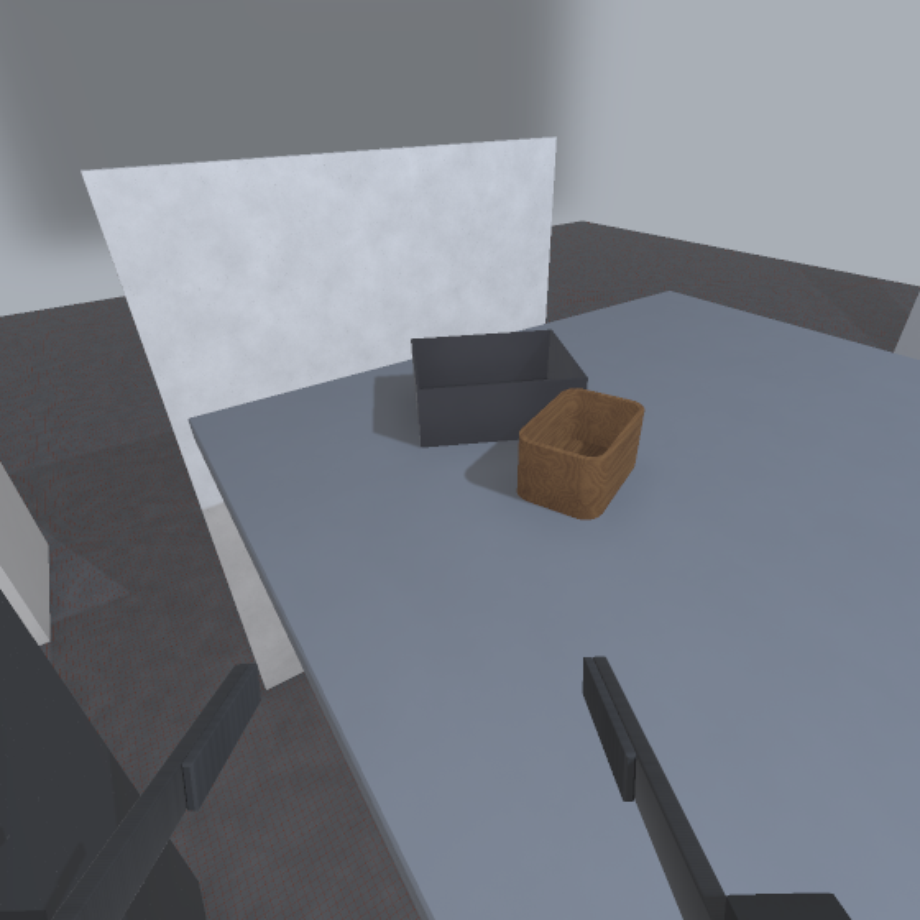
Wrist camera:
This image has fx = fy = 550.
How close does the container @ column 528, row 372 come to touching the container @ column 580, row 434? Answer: 0.01 m
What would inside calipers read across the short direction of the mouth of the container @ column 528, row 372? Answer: 0.13 m
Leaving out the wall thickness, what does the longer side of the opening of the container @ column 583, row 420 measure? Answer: 0.10 m
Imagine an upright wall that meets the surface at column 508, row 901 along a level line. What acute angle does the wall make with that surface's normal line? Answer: 0°
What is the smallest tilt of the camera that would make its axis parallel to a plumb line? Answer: 57°
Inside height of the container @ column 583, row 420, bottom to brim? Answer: 0.05 m
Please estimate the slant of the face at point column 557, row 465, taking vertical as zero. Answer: 0°
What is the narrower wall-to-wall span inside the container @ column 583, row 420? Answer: 0.07 m
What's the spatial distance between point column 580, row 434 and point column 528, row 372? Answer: 0.15 m
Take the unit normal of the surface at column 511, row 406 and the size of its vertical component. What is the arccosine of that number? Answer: 90°
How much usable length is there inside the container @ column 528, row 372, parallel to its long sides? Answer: 0.16 m
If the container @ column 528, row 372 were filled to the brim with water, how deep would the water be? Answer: 0.06 m
